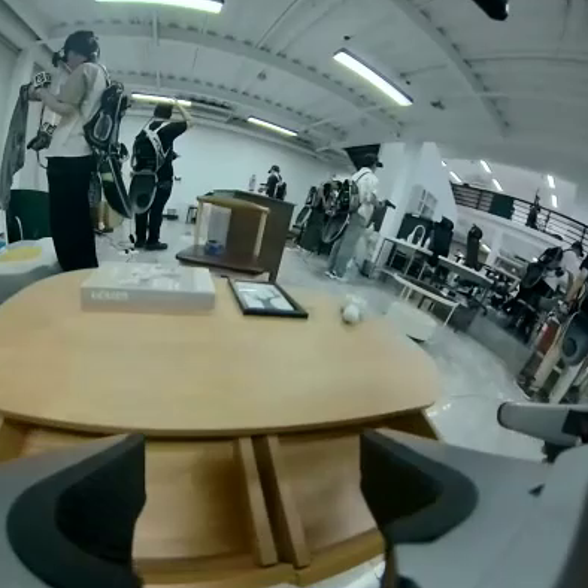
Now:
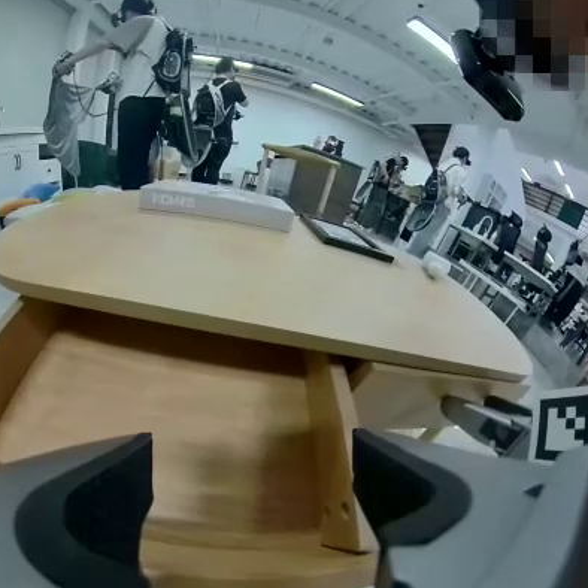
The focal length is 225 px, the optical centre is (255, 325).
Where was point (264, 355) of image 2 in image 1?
hidden
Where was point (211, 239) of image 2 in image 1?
[142, 339]
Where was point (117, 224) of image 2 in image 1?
[64, 330]
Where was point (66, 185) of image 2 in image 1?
[11, 238]
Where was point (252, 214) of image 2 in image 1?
[179, 301]
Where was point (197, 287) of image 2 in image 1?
[132, 401]
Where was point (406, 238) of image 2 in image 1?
[347, 256]
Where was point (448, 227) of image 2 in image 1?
[383, 241]
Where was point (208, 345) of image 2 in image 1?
hidden
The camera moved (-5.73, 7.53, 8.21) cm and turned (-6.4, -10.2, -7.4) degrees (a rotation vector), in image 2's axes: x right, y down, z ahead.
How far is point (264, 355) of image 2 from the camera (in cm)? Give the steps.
Same point in image 1: hidden, so can't triangulate
Estimated depth ≈ 28.0 cm
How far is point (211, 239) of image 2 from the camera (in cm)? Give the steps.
Same point in image 1: (142, 339)
Lens distortion: too large to triangulate
Estimated depth ≈ 27.6 cm
